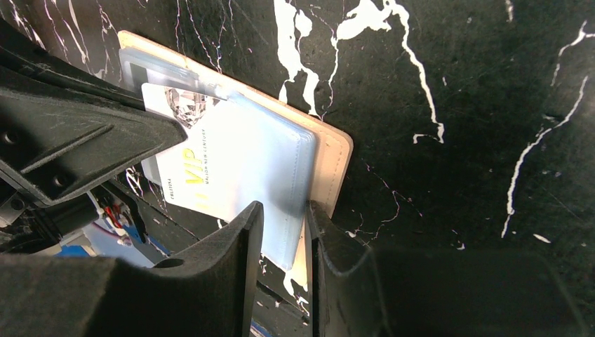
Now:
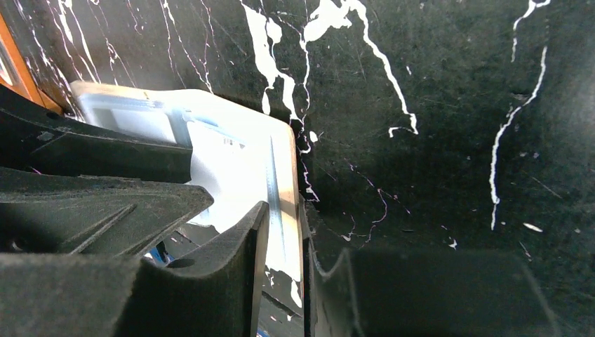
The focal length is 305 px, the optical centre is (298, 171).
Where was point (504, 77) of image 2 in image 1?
[541, 99]
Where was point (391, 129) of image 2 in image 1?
[416, 136]
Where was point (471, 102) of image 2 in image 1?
[502, 118]
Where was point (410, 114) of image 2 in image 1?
[438, 124]
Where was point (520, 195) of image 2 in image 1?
[535, 209]
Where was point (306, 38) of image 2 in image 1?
[339, 36]
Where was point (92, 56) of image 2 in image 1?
[80, 22]
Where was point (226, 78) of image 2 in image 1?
[241, 65]
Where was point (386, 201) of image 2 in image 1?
[399, 203]
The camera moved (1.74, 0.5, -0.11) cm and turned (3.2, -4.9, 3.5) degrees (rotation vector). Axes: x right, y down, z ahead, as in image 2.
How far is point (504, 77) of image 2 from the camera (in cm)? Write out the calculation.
Same point in image 1: (541, 99)
Lens distortion: small
With the camera's turn undone = (541, 99) rotated by (-3.2, 4.9, -3.5) degrees = (578, 96)
Shift in x = 578 - 504 = 74 px
Pixels from centre = 578 - 298 = 280 px
Depth = (focal length × move right - pixels from centre × move ahead) / shift = (305 × 1.74 - 280 × (-0.11)) / 74 = (530.7 - (-30.8)) / 74 = 561.5 / 74 = 7.6 cm
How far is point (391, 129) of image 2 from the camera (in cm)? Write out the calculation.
Same point in image 1: (416, 136)
Lens distortion: small
With the camera's turn undone = (416, 136) rotated by (-3.2, 4.9, -3.5) degrees = (444, 144)
Shift in x = 444 - 391 = 53 px
Pixels from centre = 444 - 298 = 146 px
Depth = (focal length × move right - pixels from centre × move ahead) / shift = (305 × 1.74 - 146 × (-0.11)) / 53 = (530.7 - (-16.06)) / 53 = 546.76 / 53 = 10.3 cm
